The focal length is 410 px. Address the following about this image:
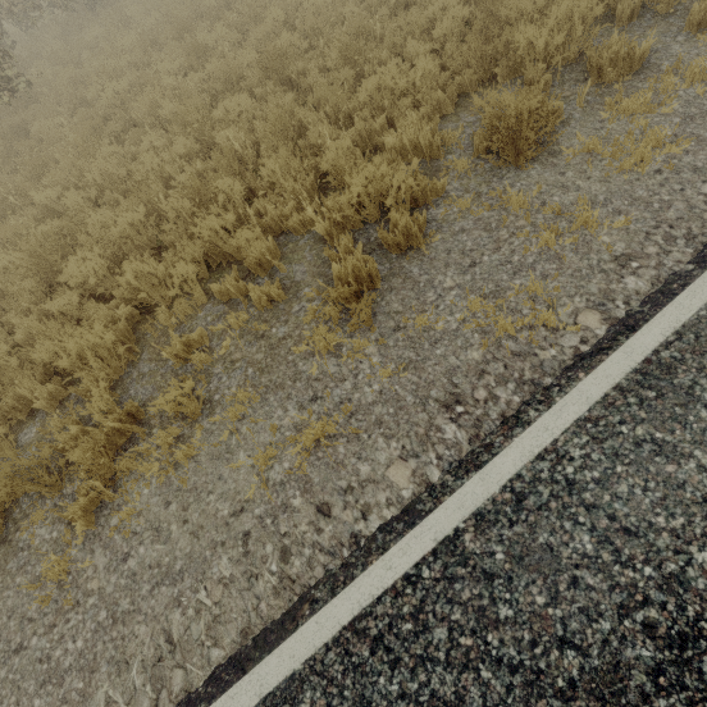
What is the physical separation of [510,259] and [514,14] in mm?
4168

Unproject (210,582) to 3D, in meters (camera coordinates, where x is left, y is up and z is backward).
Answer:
(1.07, -1.71, -3.10)

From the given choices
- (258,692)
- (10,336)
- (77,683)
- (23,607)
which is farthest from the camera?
(10,336)

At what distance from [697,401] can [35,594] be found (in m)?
5.05

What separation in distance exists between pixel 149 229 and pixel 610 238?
5691 mm

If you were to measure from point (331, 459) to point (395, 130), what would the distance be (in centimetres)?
484

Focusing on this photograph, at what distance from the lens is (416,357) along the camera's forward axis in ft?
11.9

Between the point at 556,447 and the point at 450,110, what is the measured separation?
4.81 meters

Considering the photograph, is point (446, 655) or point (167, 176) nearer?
point (446, 655)

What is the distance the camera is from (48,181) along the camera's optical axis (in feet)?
23.2

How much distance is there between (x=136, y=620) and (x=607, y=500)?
3.42m

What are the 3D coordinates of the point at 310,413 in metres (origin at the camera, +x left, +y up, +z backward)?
(0.37, -0.51, -3.57)

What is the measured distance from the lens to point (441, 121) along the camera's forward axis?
218 inches

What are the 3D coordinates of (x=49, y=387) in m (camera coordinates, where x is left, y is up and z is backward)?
(3.34, -0.37, -4.49)

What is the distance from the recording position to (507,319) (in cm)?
340

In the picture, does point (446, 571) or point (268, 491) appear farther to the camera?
point (268, 491)

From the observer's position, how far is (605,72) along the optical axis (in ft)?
15.7

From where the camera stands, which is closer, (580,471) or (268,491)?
(580,471)

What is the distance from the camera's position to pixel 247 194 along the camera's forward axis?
5.77 metres

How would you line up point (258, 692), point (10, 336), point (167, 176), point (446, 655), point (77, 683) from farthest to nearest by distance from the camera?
1. point (167, 176)
2. point (10, 336)
3. point (77, 683)
4. point (258, 692)
5. point (446, 655)

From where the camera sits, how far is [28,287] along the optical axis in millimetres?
5559

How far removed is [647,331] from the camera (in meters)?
3.04

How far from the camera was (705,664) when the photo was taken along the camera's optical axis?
6.70 feet
